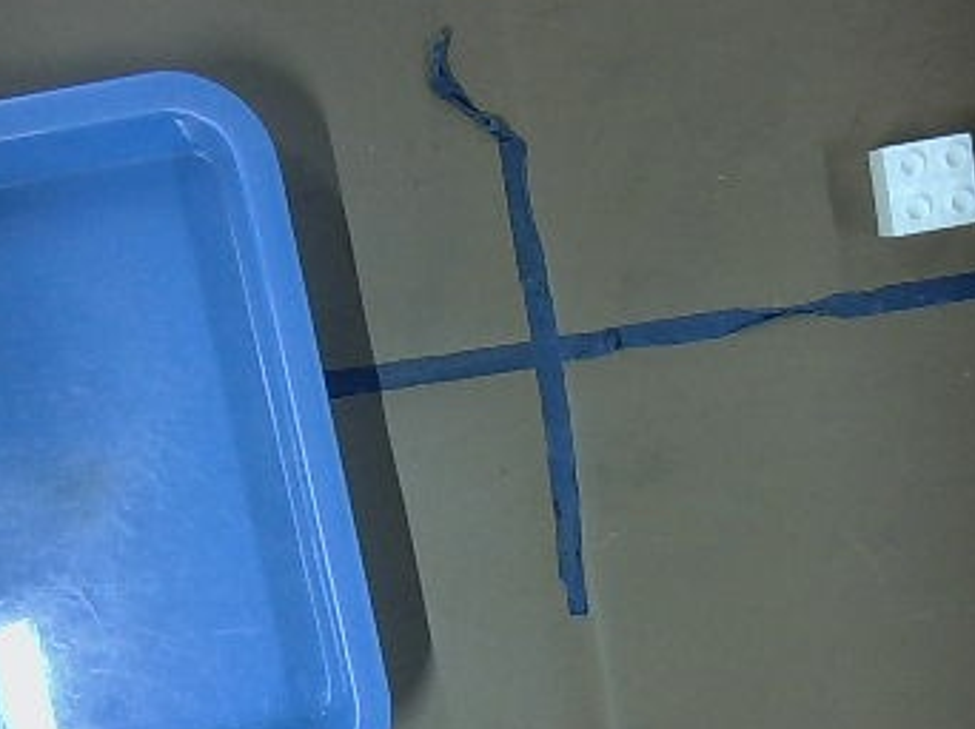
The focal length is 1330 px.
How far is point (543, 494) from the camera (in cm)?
49.6
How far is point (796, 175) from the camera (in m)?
0.48
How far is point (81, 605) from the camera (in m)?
0.50
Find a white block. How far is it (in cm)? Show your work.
Pixel: (925, 183)
Edges: (917, 140), (932, 230)
Size in pixels = √((932 - 917)² + (230 - 140)²) = 91 px
Actual size ≈ 3.2 cm
Distance from the camera = focal length × actual size / size in pixels = 1330 × 3.2 / 91 = 46.8 cm
